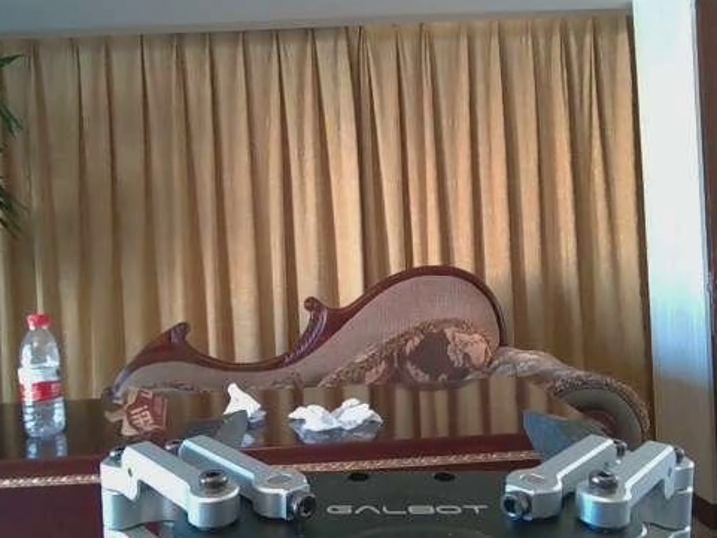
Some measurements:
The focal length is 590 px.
1. Looking at this photo, what's the depth of the point at <234, 11> in m? Round it. Reply in plain English.
The camera is 2.7 metres from the point at <234, 11>.
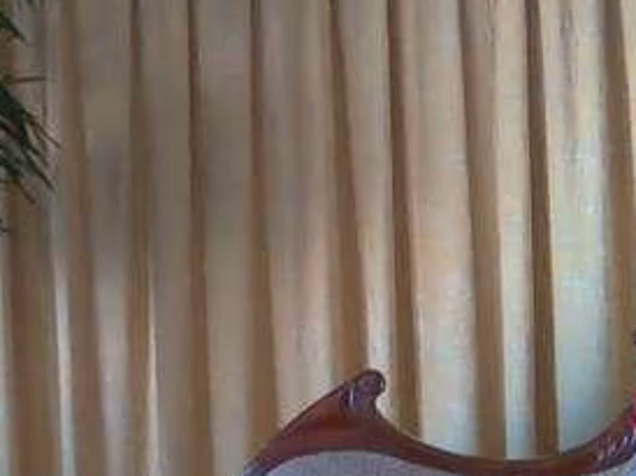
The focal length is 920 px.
2. Looking at this photo, what's the depth of the point at <477, 474> in m? Round it. Reply in plain English.
The camera is 1.8 metres from the point at <477, 474>.
